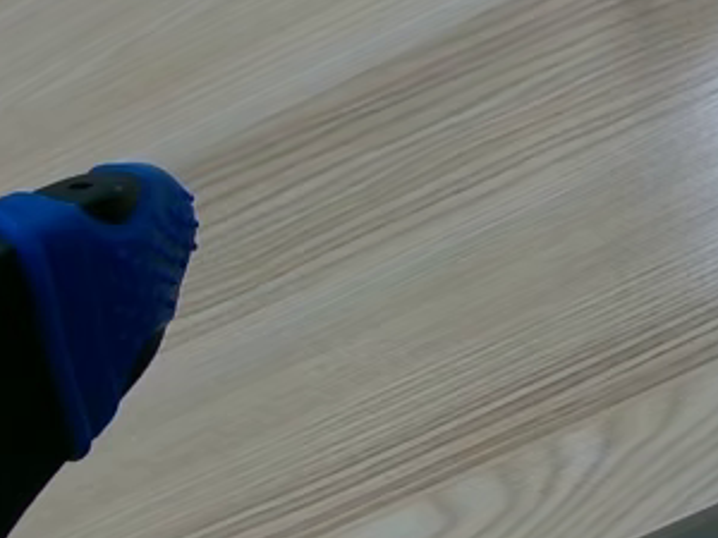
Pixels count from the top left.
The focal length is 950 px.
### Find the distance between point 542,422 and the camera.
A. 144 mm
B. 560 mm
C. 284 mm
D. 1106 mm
C

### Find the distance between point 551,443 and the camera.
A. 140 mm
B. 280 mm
B

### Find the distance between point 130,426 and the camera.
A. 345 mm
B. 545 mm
A

